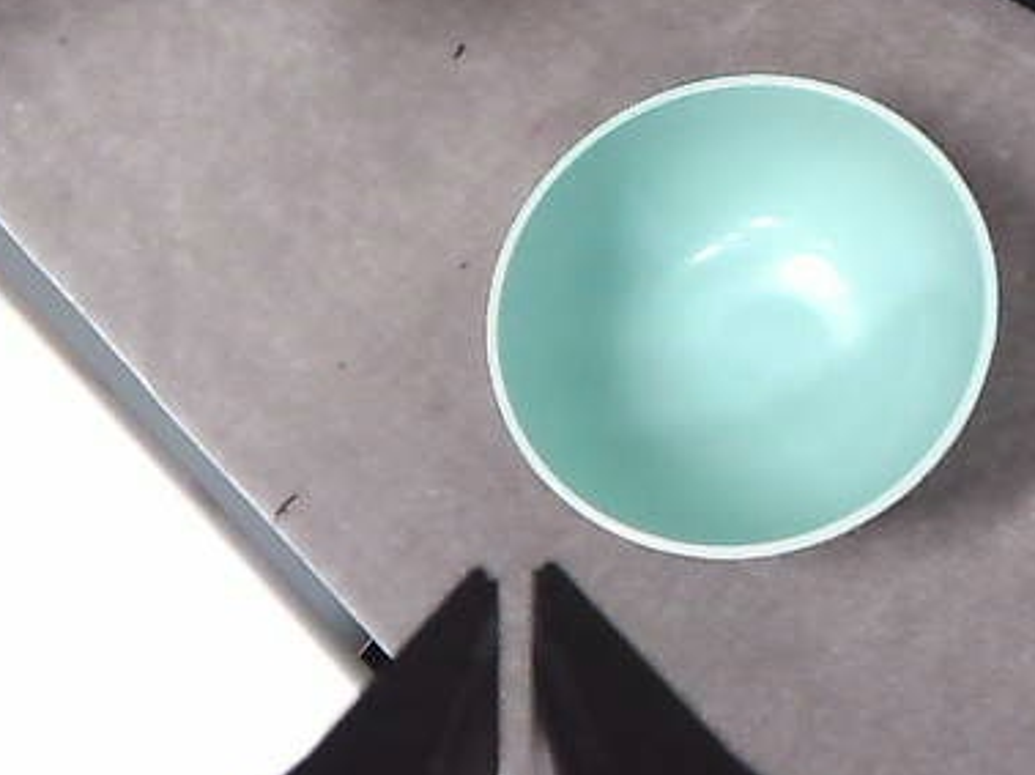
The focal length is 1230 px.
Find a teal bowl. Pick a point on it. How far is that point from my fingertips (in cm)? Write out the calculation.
Where the fingertips would meet: at (519, 608), depth ≈ 12.3 cm
Teal bowl: at (746, 299), depth ≈ 34.6 cm
Ahead = object depth - fingertip depth = 34.6 - 12.3 = 22.3 cm
Right of the fingertips ≈ 6.5 cm
Down from the fingertips ≈ -3.3 cm
Total distance = √(ahead² + right² + down²) = √(22.3² + 6.5² + (-3.3)²) = 23.5 cm
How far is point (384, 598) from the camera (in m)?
0.36
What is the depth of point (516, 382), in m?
0.30
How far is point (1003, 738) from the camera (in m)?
0.29
